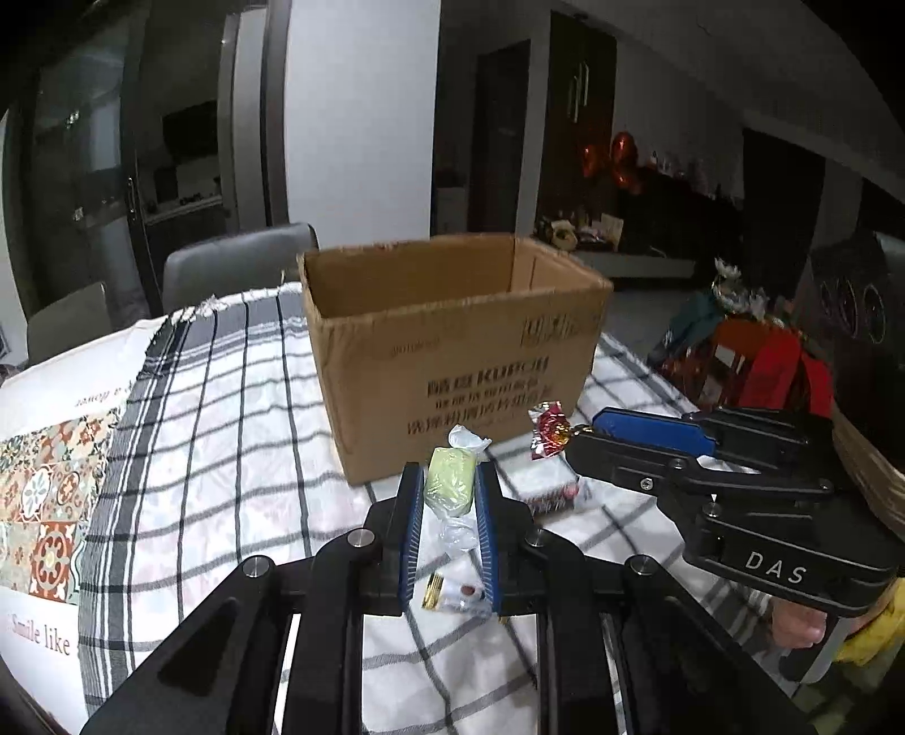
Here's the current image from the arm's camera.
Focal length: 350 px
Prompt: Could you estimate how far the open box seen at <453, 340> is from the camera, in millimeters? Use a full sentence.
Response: Seen from the camera, the open box seen at <453, 340> lies at a depth of 219 millimeters.

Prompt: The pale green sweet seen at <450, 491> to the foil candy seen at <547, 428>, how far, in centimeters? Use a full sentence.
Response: As the crow flies, the pale green sweet seen at <450, 491> to the foil candy seen at <547, 428> is 4.9 centimeters.

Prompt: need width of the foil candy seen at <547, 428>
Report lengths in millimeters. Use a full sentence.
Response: The true width of the foil candy seen at <547, 428> is 17 millimeters.

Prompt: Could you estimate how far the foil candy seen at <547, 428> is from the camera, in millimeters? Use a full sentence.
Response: Along the camera's viewing axis, the foil candy seen at <547, 428> is 142 millimeters out.

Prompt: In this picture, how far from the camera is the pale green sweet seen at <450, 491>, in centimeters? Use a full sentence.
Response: The pale green sweet seen at <450, 491> lies at roughly 12.7 centimeters from the camera.

